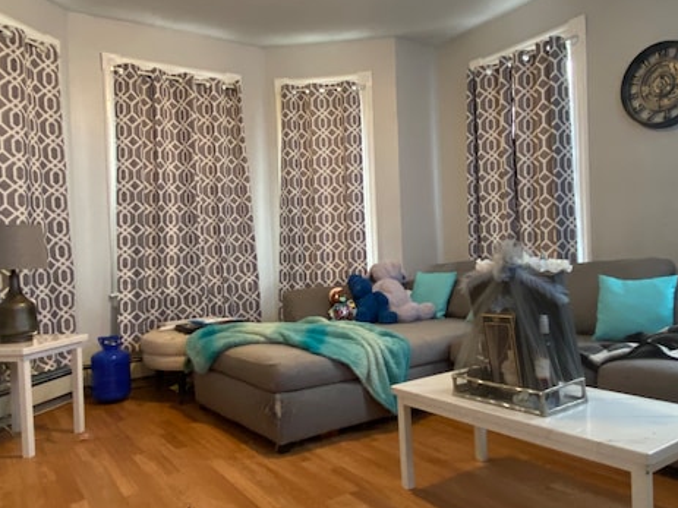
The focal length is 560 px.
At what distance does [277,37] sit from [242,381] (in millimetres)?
2931

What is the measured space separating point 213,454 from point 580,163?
290cm

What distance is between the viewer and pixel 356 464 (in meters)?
2.49

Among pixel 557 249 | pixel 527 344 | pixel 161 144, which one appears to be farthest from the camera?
pixel 161 144

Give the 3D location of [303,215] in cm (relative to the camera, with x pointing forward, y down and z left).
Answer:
(474, -32, 29)

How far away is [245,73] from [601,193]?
2.98 meters

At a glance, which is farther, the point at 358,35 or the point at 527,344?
the point at 358,35

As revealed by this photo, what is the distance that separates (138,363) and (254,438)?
169 centimetres

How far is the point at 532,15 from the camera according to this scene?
3955 mm

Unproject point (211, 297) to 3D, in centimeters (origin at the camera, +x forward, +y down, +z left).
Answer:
(449, 35, 100)

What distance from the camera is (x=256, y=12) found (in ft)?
13.5

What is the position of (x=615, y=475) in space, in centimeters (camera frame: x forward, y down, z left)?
(220, 91, -113)

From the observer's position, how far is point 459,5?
4.02 meters

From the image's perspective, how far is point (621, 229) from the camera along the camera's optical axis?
3426mm

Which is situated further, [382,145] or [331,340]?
[382,145]

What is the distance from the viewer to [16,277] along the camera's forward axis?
317 centimetres

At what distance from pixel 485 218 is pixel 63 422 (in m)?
3.18

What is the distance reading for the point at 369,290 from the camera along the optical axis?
392cm

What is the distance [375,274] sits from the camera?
13.6 ft

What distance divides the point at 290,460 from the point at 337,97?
3.14 meters

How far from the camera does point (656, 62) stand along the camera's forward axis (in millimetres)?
3168

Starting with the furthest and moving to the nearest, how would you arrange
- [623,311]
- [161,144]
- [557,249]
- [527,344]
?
[161,144]
[557,249]
[623,311]
[527,344]

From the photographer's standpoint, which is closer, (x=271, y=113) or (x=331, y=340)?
(x=331, y=340)
